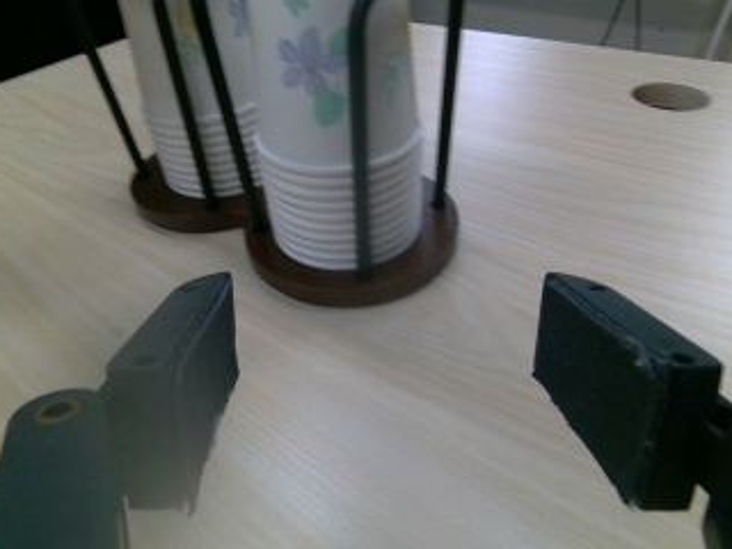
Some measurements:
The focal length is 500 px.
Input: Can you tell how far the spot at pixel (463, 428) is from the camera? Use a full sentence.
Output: The distance from the camera to the spot at pixel (463, 428) is 174 mm.
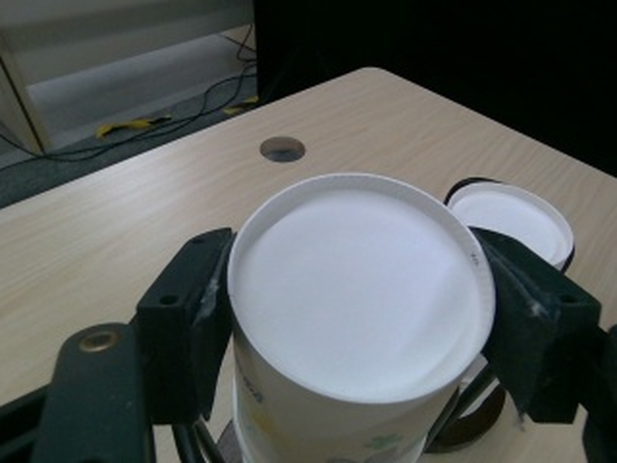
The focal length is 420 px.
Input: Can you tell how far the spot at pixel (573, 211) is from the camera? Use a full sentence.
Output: The distance from the camera to the spot at pixel (573, 211) is 410 mm.
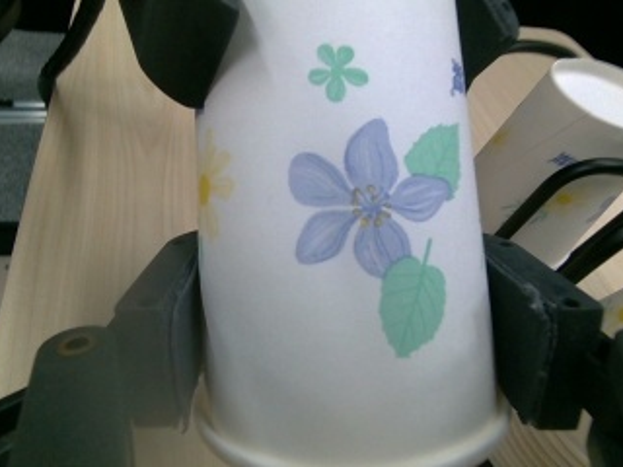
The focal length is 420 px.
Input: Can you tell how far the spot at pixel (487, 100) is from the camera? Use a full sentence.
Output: The distance from the camera to the spot at pixel (487, 100) is 424 mm.
